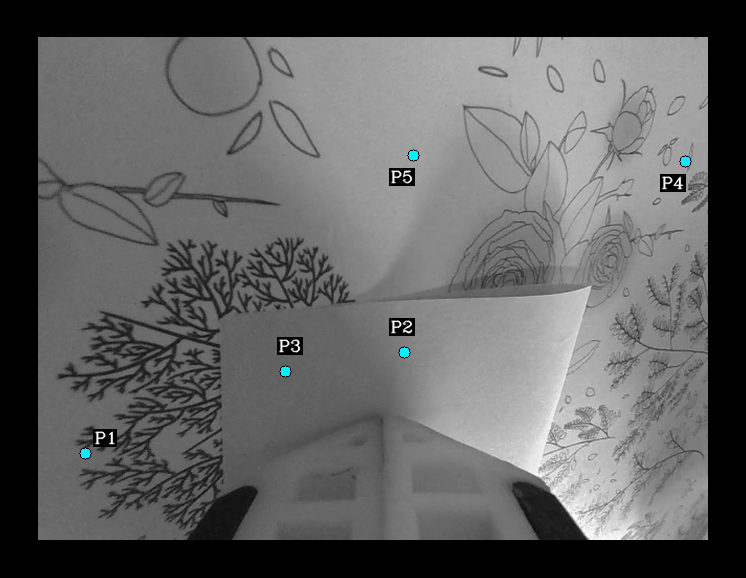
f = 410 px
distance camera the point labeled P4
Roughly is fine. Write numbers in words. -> thirteen centimetres
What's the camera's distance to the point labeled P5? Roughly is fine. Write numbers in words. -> eight centimetres
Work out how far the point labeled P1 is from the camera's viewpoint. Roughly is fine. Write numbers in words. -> six centimetres
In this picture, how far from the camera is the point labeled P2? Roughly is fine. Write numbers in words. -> nine centimetres
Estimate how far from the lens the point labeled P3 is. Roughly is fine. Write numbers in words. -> eight centimetres
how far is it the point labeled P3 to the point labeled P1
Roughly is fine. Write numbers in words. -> three centimetres
